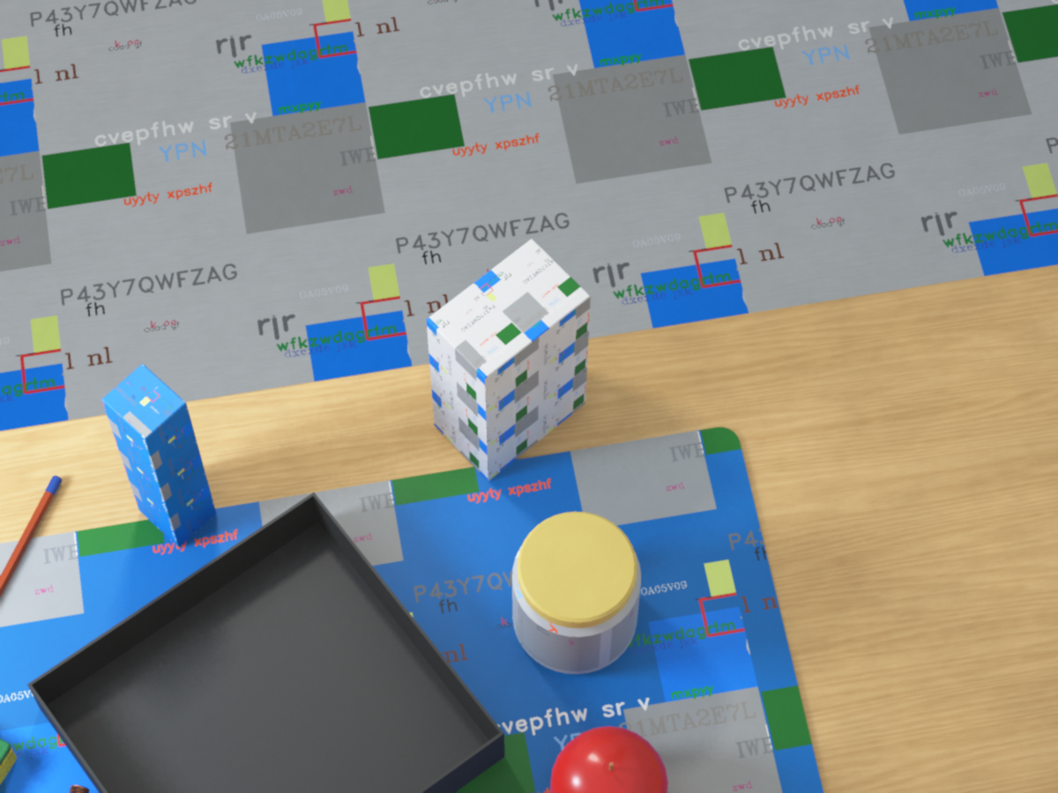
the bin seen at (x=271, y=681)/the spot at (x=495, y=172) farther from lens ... the spot at (x=495, y=172)
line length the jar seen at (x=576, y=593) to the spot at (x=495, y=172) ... 4.1 ft
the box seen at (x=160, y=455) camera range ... 5.6 ft
